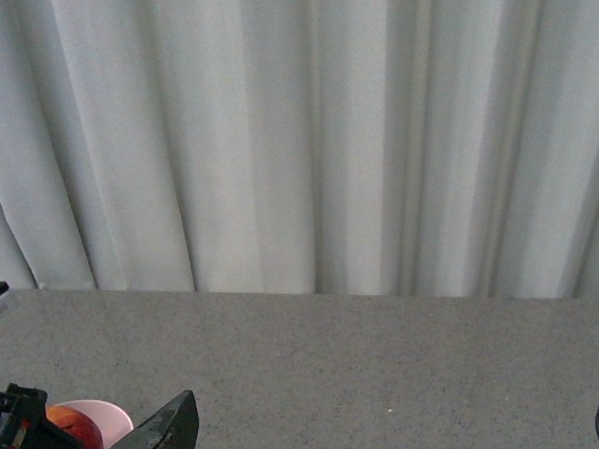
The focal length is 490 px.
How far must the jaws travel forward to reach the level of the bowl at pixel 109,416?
around 243 mm
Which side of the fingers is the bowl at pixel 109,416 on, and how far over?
left: 222 mm
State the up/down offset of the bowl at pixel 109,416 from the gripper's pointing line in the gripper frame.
down: 243 mm
